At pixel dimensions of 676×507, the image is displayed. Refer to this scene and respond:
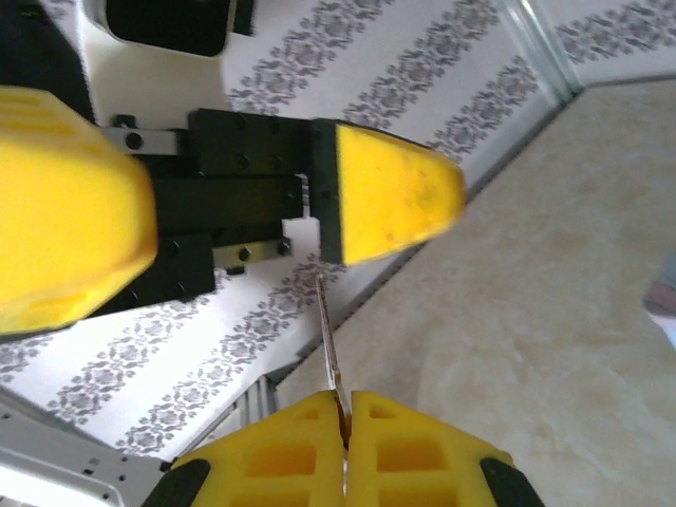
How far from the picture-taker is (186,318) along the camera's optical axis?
2.271 ft

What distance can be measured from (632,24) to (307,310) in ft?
2.06

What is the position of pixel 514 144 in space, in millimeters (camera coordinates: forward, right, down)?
(737, 315, -203)

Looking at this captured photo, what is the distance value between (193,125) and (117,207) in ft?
0.32

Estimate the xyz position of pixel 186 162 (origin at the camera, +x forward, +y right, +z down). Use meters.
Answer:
(0.160, -0.059, -0.037)

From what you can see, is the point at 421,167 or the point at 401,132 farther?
the point at 401,132

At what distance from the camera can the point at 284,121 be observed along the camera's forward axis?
0.17m

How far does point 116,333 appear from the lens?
67.1 centimetres

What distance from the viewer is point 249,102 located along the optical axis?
2.027 feet

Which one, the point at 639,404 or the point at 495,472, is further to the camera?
the point at 639,404

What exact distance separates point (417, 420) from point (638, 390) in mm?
329

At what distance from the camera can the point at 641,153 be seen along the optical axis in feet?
1.58

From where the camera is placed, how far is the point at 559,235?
48.5 cm

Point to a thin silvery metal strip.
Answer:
(329,338)

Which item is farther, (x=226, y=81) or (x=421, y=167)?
(x=226, y=81)

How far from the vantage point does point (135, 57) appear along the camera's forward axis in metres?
0.15

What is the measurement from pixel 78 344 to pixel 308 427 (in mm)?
727

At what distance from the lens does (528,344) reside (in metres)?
0.41
